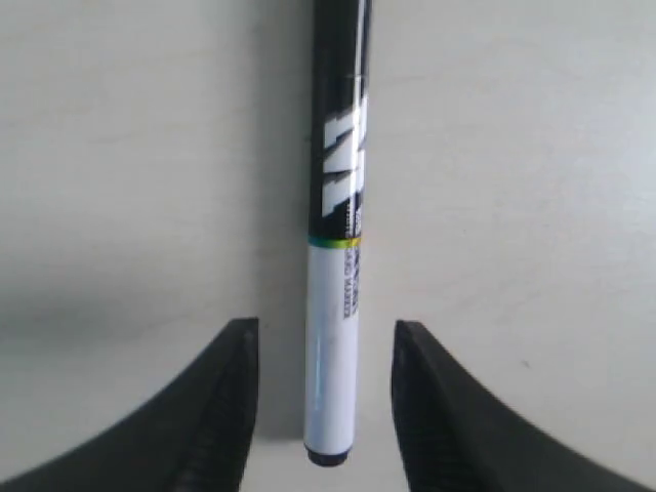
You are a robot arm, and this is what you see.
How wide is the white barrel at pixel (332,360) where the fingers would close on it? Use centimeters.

1.4 cm.

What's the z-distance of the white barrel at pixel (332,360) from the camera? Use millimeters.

140 mm.

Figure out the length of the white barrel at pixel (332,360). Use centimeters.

6.1 cm.

